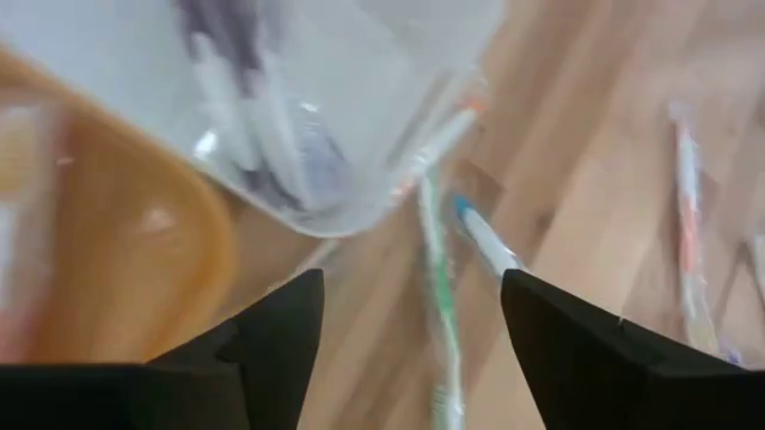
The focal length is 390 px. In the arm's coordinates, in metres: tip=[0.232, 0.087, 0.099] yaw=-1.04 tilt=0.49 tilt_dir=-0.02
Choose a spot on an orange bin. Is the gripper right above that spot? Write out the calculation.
Orange bin: pixel (145, 237)
Spot straight below the gripper: (349, 265)
Gap right in the image ~ -0.101 m
Gap up in the image ~ 0.015 m
Image right, in the arm's axes = (cos(yaw), sin(yaw)) = (cos(-1.04), sin(-1.04)) = (0.506, -0.862)
Image up, in the arm's axes = (-sin(yaw), cos(yaw)) = (0.862, 0.506)
Move = gap right * image right + gap up * image up = -0.101 * (0.506, -0.862) + 0.015 * (0.862, 0.506) = (-0.038, 0.095) m
Goal = tip + move = (0.232, 0.087) + (-0.038, 0.095) = (0.194, 0.182) m
Length of the move = sqrt((-0.038)**2 + 0.095**2) = 0.102 m
Lined up (within 0.02 m)? 0.102 >= 0.02, so no
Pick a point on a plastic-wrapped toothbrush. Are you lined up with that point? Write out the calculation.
Plastic-wrapped toothbrush: pixel (447, 395)
Spot straight below the gripper: (349, 265)
Gap right in the image ~ 0.060 m
Gap up in the image ~ -0.079 m
Image right, in the arm's axes = (cos(yaw), sin(yaw)) = (cos(-1.04), sin(-1.04)) = (0.506, -0.862)
Image up, in the arm's axes = (-sin(yaw), cos(yaw)) = (0.862, 0.506)
Move = gap right * image right + gap up * image up = 0.060 * (0.506, -0.862) + (-0.079) * (0.862, 0.506) = (-0.038, -0.092) m
Goal = tip + move = (0.232, 0.087) + (-0.038, -0.092) = (0.194, -0.005) m
Length of the move = sqrt((-0.038)**2 + (-0.092)**2) = 0.100 m
Lined up (within 0.02 m)? 0.100 >= 0.02, so no
